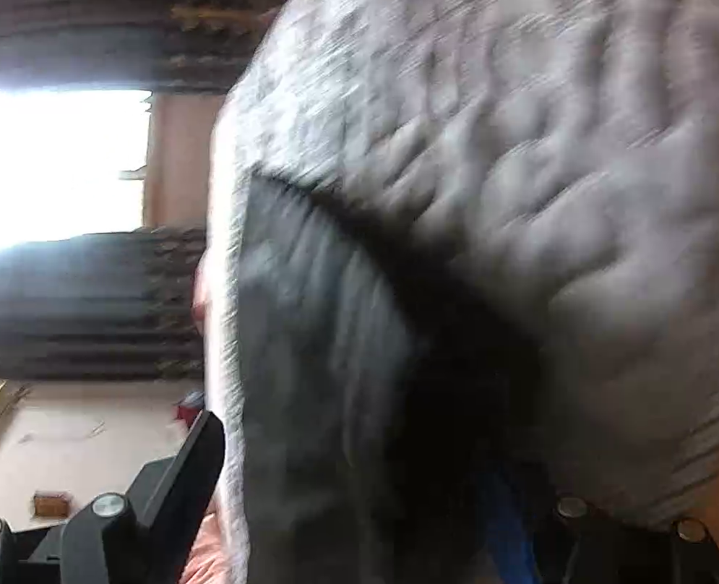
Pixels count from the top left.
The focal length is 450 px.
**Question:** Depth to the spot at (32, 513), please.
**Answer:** 1887 mm

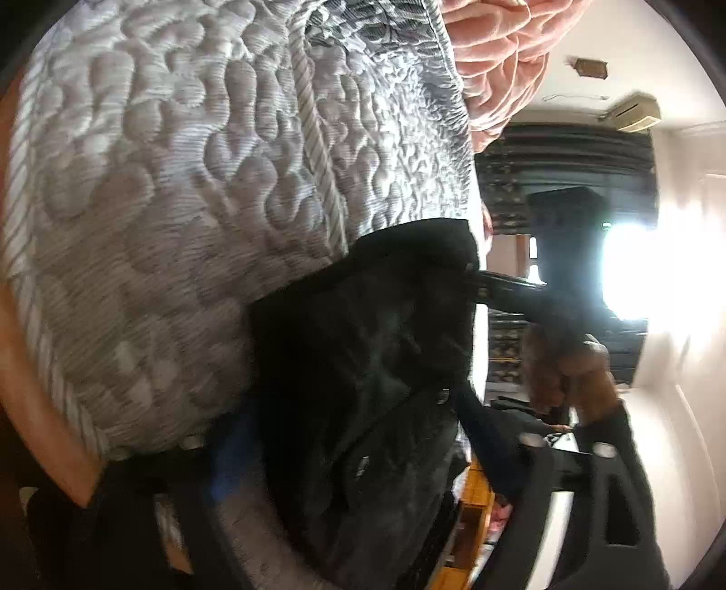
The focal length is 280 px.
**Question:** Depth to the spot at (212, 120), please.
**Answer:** 80 mm

